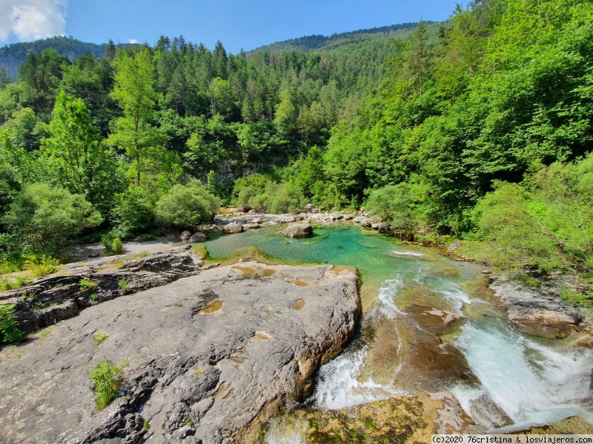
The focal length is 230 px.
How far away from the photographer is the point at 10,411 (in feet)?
14.3

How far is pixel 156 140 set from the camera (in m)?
24.3

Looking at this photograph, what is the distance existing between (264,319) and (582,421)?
24.9 ft

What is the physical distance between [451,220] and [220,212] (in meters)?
35.7

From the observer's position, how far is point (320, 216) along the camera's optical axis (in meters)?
32.3

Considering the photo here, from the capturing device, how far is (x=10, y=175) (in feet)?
48.3

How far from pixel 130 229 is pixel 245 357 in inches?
770

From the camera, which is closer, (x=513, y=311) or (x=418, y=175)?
(x=513, y=311)

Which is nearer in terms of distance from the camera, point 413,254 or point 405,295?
point 405,295

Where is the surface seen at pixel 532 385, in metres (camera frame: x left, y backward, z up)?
(-5.82, -5.73, -4.03)

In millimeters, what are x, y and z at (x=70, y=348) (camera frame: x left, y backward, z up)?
(5906, -6090, -3326)

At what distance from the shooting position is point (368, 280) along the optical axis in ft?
39.5

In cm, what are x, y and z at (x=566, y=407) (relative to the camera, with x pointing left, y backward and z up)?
(-598, -515, -411)

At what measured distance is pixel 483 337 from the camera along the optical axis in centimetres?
753

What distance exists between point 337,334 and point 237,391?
3454 mm

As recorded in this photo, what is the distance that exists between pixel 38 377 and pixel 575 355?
13.5 metres

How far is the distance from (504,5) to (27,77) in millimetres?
111022

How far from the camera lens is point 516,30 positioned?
1961cm

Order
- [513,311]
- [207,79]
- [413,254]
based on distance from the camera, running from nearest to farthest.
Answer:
[513,311] → [413,254] → [207,79]

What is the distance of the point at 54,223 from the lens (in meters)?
13.2

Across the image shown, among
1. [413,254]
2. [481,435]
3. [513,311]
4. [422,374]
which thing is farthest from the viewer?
[413,254]

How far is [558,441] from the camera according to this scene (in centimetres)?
442
